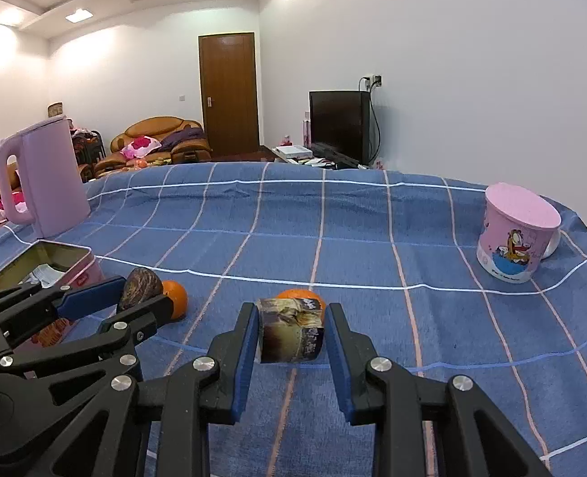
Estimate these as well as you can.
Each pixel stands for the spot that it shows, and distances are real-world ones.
Query: Compute the norm of the vector from pixel (180, 80) to pixel (171, 62).
Result: About 34 centimetres.
Query: Determine whether pixel (158, 344) is located at a distance greater than 13 centimetres from the camera.
Result: Yes.
Query: 100 centimetres: is pixel (171, 62) farther than that from the camera?
Result: Yes.
